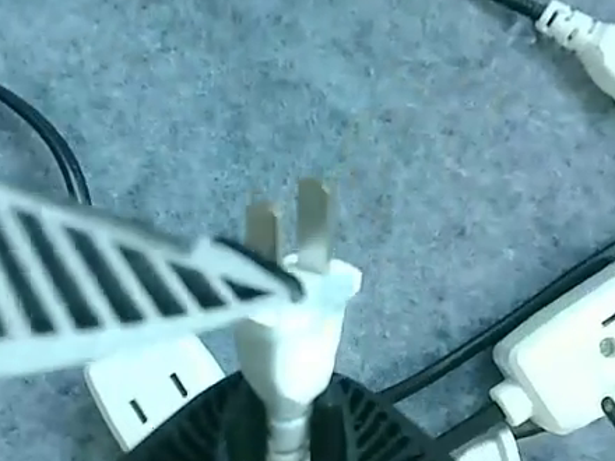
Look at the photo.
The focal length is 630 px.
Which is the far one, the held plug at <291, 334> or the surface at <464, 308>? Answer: the surface at <464, 308>
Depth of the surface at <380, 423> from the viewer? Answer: 4.2 inches
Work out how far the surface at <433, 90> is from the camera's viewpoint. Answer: 7.4 inches
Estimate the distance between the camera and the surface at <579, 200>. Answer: 7.3 inches
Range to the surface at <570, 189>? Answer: 7.3 inches
